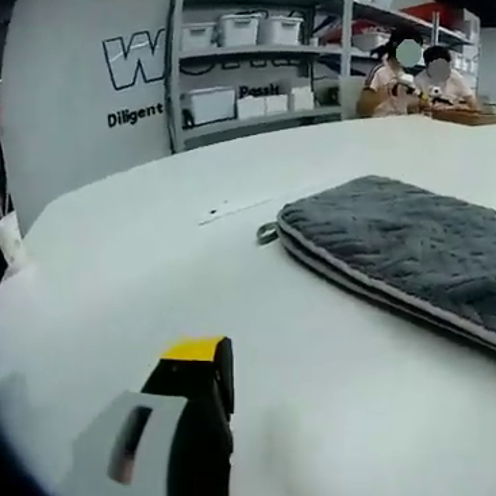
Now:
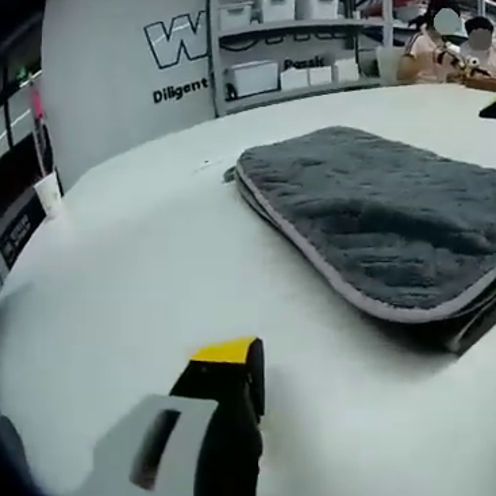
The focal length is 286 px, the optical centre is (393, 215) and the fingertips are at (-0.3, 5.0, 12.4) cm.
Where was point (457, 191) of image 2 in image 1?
out of view
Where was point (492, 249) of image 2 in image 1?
out of view
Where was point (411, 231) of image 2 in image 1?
out of view
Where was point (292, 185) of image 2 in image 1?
[399, 262]
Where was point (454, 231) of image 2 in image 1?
out of view
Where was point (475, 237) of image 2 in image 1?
out of view
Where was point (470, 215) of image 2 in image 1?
out of view
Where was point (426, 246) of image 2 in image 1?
out of view
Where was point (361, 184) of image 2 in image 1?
[472, 254]
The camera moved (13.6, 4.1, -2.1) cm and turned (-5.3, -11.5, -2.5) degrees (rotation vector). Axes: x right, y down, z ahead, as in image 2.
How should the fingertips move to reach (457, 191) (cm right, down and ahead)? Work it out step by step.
Same point in image 1: out of view, so can't triangulate
Depth ≈ 22.6 cm
Right of the camera = (x - centre x) * depth / focal length = (457 - 393) * 22.6 / 286 = 5.1 cm
Down from the camera = (y - centre y) * depth / focal length = (191 - 215) * 22.6 / 286 = -1.9 cm
Offset = (right, down, depth) - fingertips = (5.1, -1.9, 22.6) - (-0.3, 5.0, 12.4) = (5.4, -6.9, 10.2) cm
If I closed now, would that point be between the fingertips? no
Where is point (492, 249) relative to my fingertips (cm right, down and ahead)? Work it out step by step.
Same point in image 1: out of view, so can't triangulate
Depth ≈ 16.5 cm
Right of the camera ≈ 6.0 cm
Down from the camera ≈ 2.1 cm
Offset = (right, down, depth) - fingertips = (6.0, 2.1, 16.5) - (-0.3, 5.0, 12.4) = (6.3, -2.9, 4.1) cm
If I closed now, would that point be between the fingertips? no
